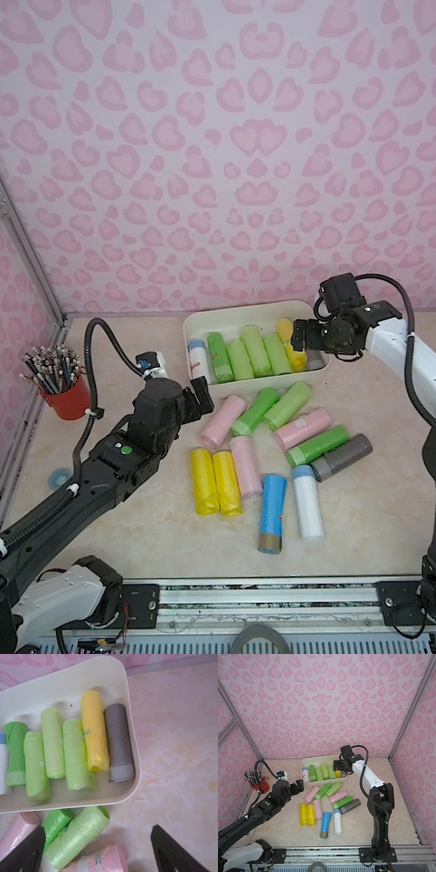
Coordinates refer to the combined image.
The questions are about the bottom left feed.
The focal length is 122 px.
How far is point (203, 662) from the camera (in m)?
0.273
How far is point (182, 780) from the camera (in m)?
0.241
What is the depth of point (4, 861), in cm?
6.3
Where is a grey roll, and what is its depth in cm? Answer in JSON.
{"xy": [119, 742], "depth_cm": 23.8}
